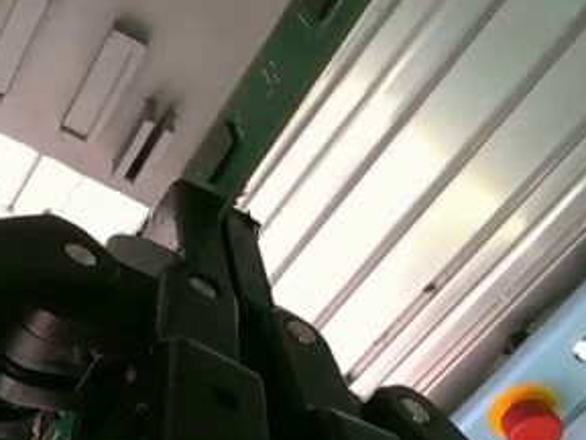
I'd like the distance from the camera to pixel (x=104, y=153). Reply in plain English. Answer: In this image, the depth of pixel (x=104, y=153) is roughly 388 mm.
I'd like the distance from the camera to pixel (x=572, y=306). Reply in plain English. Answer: In this image, the depth of pixel (x=572, y=306) is roughly 434 mm.
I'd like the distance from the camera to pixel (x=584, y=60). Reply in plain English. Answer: In this image, the depth of pixel (x=584, y=60) is roughly 414 mm.
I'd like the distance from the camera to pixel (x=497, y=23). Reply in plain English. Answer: In this image, the depth of pixel (x=497, y=23) is roughly 399 mm.
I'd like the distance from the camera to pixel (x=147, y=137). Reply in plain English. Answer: In this image, the depth of pixel (x=147, y=137) is roughly 379 mm.
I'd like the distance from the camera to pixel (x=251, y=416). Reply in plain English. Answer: In this image, the depth of pixel (x=251, y=416) is roughly 92 mm.
